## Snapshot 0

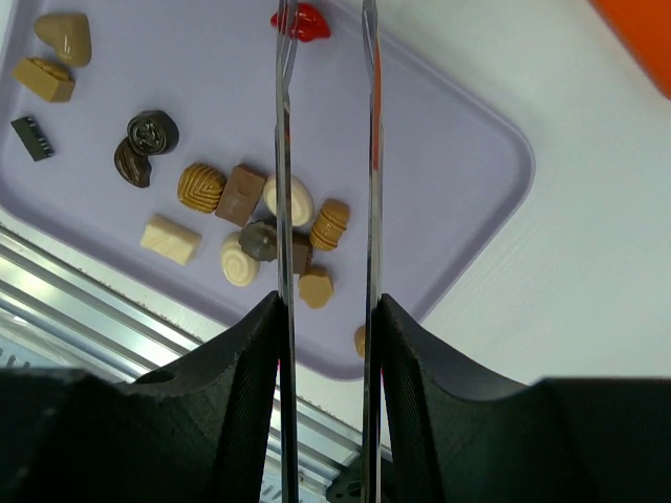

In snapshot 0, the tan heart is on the left.
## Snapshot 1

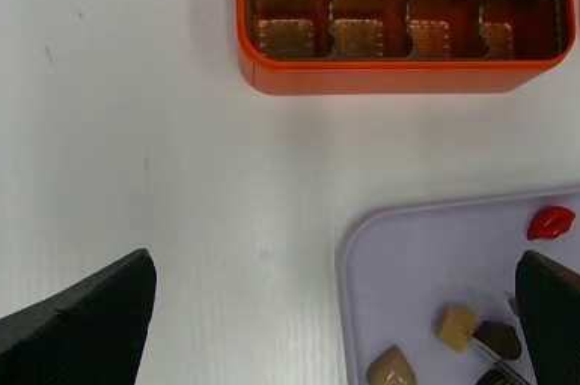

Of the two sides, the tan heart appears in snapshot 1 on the right.
